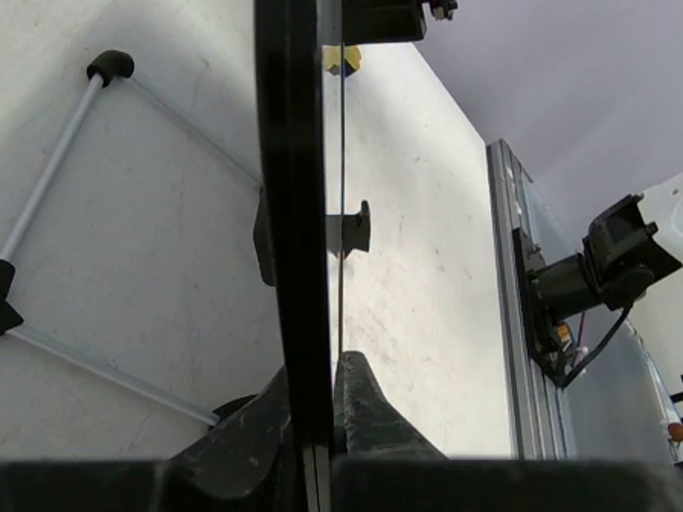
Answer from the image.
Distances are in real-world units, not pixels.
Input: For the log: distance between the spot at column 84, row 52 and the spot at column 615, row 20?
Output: My estimate is 681 mm.
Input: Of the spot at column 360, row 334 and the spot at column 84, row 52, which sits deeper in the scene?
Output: My answer is the spot at column 360, row 334.
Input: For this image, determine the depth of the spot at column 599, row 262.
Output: Maybe 597 mm.
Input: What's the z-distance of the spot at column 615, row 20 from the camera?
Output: Close to 744 mm.
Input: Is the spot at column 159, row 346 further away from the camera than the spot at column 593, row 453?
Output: No.
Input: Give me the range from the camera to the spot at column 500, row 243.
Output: The depth is 674 mm.
